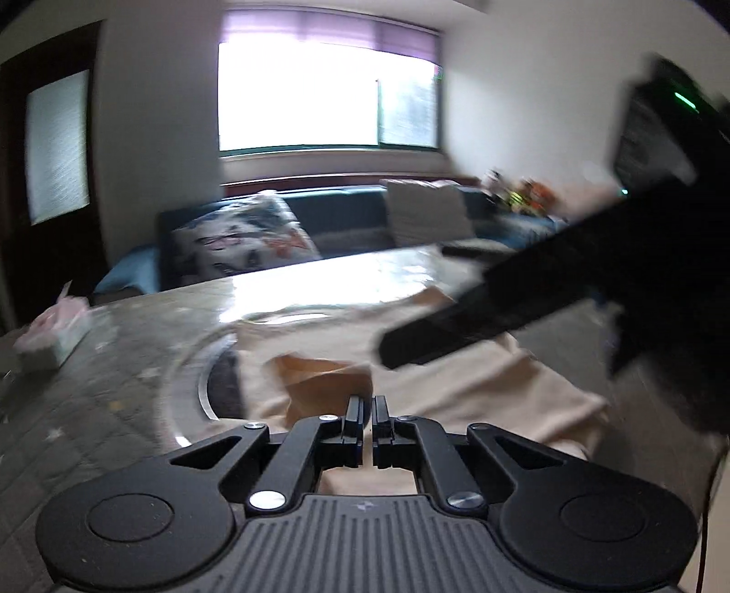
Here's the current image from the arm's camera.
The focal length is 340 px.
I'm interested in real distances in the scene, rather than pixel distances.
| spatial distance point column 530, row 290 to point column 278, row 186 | 231.3 cm |
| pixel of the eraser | Eraser not found |
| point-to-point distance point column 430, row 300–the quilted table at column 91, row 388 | 44.3 cm |
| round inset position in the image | column 215, row 366 |
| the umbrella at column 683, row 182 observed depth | No umbrella visible |
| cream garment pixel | column 478, row 379 |
